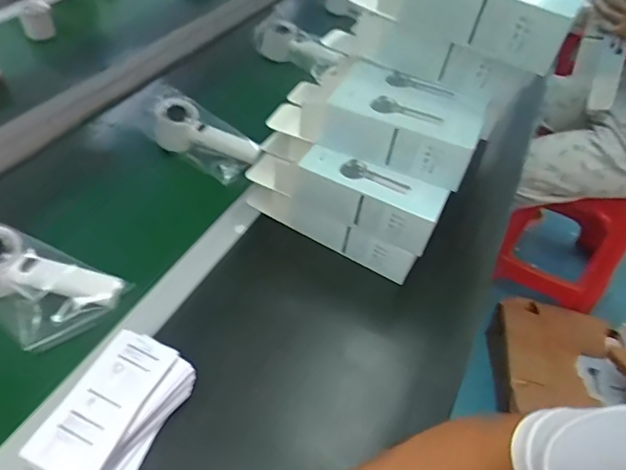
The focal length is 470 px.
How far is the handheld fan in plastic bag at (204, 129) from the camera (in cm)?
68.3
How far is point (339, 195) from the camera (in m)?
0.514
